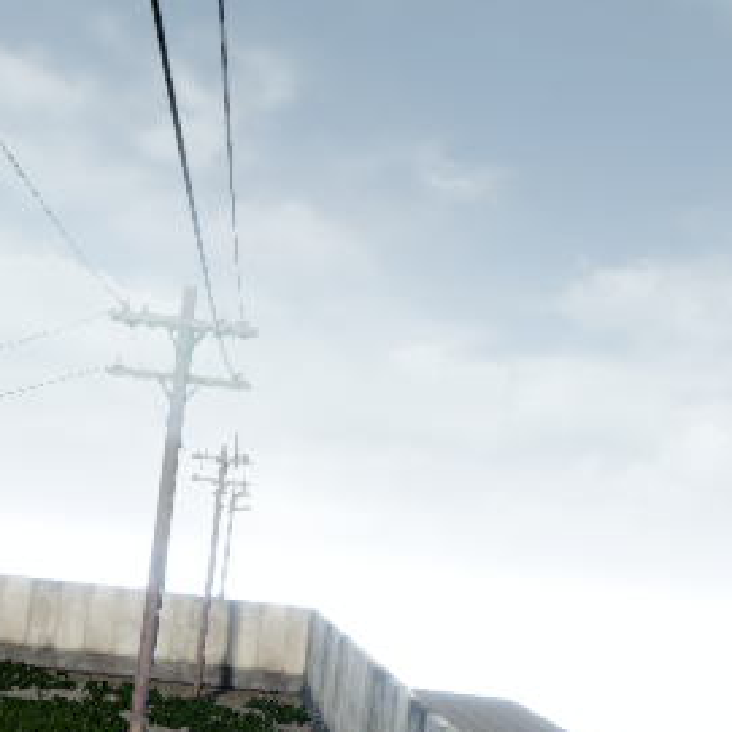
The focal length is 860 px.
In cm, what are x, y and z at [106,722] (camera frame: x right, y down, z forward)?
(-794, 1101, 2451)

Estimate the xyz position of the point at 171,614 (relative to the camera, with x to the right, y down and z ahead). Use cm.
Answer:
(-836, 1080, 3505)

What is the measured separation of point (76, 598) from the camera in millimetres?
34634

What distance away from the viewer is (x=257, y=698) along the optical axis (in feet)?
111

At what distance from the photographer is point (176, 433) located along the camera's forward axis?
13239mm

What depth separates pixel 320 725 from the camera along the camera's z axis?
26002 mm

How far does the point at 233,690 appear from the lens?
115ft

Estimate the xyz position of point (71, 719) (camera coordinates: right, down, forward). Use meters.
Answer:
(-9.21, 11.16, 24.95)

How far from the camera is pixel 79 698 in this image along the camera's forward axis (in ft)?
92.8

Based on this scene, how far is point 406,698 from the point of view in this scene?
13.9 meters

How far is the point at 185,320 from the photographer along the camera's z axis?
13574 mm

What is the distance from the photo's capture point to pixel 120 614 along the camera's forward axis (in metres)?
34.7
